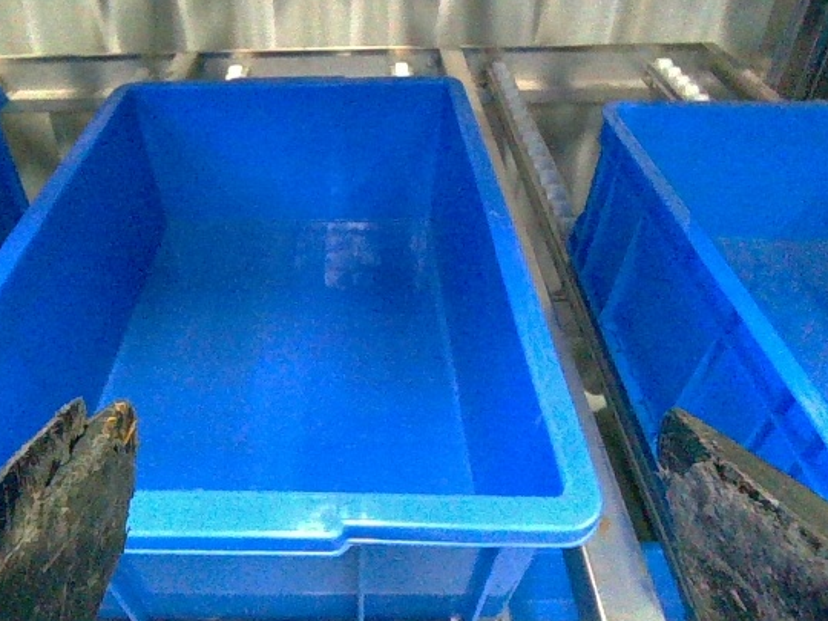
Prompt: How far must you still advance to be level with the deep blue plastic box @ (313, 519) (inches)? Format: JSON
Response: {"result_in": 4.0}

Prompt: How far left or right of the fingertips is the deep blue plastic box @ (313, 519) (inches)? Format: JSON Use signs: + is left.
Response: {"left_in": 0.9}

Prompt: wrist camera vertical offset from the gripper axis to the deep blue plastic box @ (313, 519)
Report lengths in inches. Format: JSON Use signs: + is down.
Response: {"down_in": 5.9}

